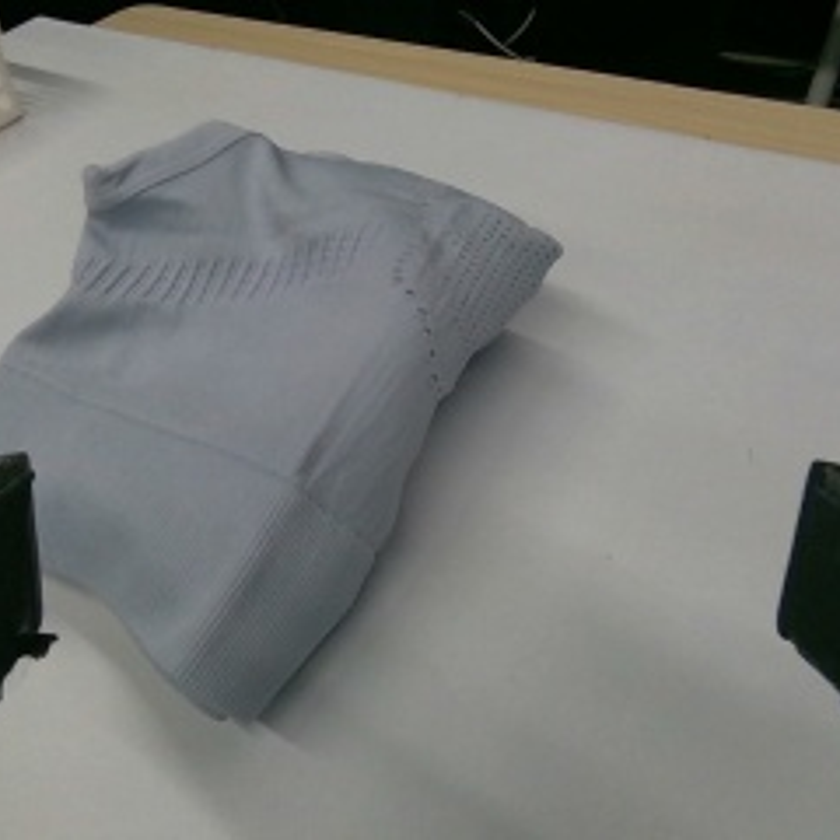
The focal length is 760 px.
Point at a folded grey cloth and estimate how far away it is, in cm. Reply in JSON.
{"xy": [260, 421], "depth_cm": 20.9}
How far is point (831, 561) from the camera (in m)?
0.08
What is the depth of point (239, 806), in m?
0.19
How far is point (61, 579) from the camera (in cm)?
24.2
